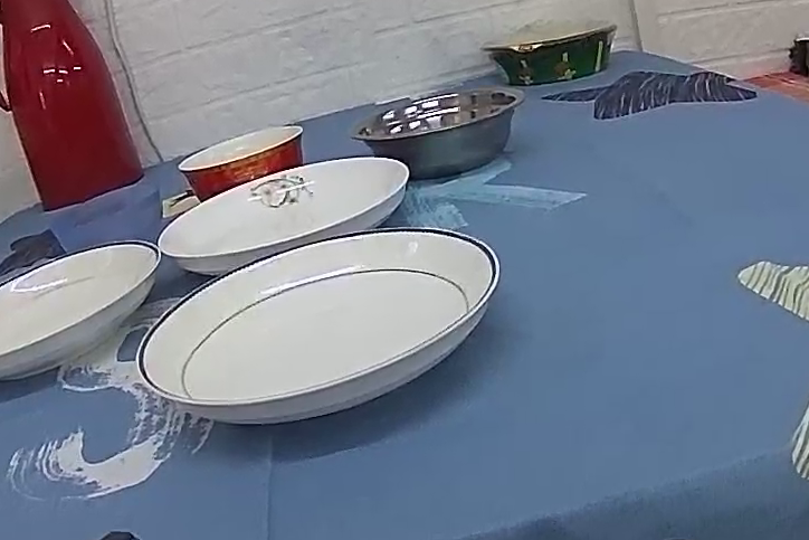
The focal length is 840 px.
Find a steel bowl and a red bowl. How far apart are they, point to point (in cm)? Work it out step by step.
Steel bowl: pixel (447, 133), depth ≈ 60.5 cm
Red bowl: pixel (254, 158), depth ≈ 63.5 cm
Offset across the image ≈ 14.9 cm
Depth offset = 63.5 - 60.5 = 3.0 cm
Total distance = √(offset across the image² + depth offset²) = √(14.9² + 3.0²) = 15.2 cm
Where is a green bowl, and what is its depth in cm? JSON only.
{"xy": [540, 57], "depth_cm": 90.5}
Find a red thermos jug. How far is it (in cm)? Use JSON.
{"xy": [81, 153], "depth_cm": 93.6}
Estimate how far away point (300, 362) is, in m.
0.396
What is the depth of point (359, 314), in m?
0.427
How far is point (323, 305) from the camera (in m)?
0.442
